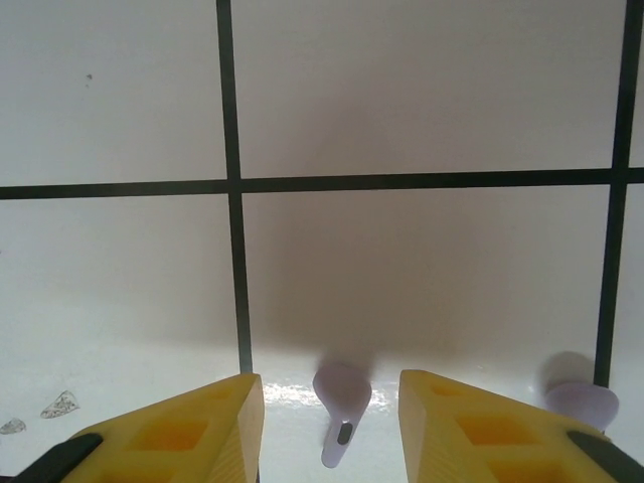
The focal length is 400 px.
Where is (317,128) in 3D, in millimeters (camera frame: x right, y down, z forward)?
(-1, -31, 106)

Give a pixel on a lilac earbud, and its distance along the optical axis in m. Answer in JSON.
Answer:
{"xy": [341, 405], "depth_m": 0.112}

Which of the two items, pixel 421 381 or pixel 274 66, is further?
pixel 274 66

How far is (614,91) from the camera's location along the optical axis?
3.75 inches

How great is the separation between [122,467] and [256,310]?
6.1cm

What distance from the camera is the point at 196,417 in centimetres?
7.0

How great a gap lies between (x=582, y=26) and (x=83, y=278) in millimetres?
152

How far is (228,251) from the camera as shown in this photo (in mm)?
114

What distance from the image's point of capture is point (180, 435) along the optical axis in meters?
0.072

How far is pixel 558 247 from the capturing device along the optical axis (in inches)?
4.04

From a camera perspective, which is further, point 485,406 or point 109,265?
point 109,265

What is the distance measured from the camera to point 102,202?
11.7cm

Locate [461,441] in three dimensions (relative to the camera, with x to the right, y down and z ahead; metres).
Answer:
(0.022, 0.030, 0.061)

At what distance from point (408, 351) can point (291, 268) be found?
0.133 ft

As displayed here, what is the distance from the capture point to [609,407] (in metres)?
0.102

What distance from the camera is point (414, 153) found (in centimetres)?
10.4

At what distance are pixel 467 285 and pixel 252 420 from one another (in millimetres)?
65

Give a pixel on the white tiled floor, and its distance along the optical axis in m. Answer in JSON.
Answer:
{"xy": [423, 273], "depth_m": 0.108}

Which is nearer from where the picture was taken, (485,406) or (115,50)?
(485,406)
